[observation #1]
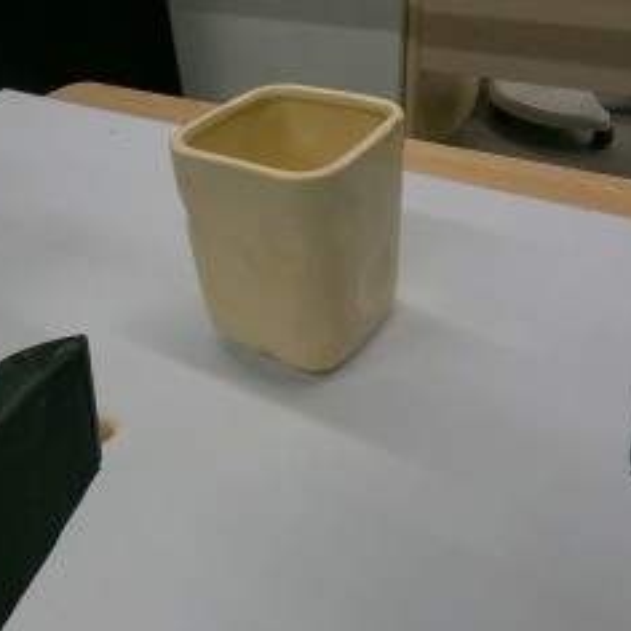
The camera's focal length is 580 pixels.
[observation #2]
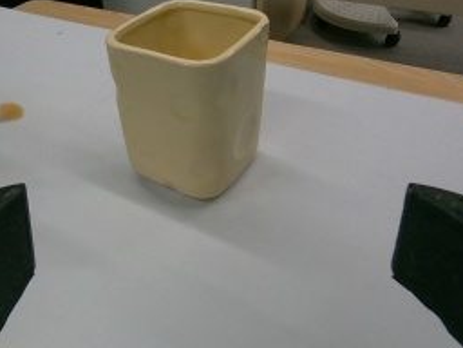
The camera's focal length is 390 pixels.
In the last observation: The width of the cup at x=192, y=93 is 10 centimeters.
